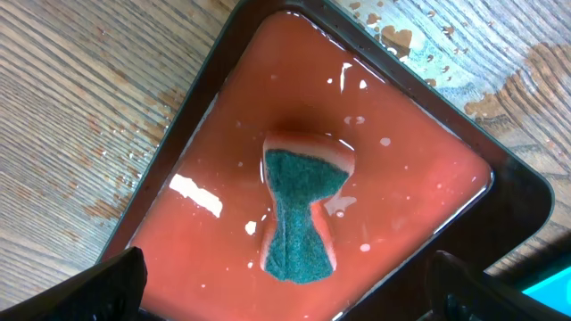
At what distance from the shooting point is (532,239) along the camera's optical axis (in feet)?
0.673

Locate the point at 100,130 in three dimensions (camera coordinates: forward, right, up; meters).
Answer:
(0.183, -0.119, 0.020)

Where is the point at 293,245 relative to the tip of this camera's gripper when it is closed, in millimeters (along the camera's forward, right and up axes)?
(82, 5, -18)

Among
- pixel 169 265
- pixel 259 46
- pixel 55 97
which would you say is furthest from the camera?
pixel 169 265

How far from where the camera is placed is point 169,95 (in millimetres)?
173

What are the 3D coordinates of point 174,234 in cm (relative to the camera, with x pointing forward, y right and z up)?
(20.8, -8.1, -5.2)

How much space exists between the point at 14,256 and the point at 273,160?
235 millimetres

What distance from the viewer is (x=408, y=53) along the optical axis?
0.520 ft

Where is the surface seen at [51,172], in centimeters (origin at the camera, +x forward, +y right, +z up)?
(19.7, -16.2, -0.8)

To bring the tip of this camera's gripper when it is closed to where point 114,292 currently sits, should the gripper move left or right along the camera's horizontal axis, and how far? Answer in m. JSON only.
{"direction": "left", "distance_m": 0.046}

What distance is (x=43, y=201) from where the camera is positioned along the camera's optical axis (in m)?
0.207

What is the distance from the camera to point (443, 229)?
0.645ft

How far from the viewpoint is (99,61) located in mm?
166

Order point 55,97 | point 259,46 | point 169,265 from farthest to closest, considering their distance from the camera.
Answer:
point 169,265 > point 55,97 > point 259,46

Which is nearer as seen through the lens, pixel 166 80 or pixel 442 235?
pixel 166 80

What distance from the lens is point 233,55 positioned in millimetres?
155

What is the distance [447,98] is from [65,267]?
306mm

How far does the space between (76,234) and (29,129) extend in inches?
3.26

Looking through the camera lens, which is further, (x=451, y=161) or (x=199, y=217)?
(x=199, y=217)

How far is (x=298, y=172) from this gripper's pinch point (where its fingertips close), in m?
0.067

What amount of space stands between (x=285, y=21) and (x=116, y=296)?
138 millimetres

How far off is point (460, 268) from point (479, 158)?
0.125 m

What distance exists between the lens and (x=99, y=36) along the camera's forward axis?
0.160m

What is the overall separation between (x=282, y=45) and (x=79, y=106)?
0.131 metres

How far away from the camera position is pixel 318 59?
0.156 metres

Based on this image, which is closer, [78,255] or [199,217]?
[199,217]

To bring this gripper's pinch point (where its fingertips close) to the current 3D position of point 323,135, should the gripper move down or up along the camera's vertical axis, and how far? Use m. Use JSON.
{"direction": "up", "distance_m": 0.049}
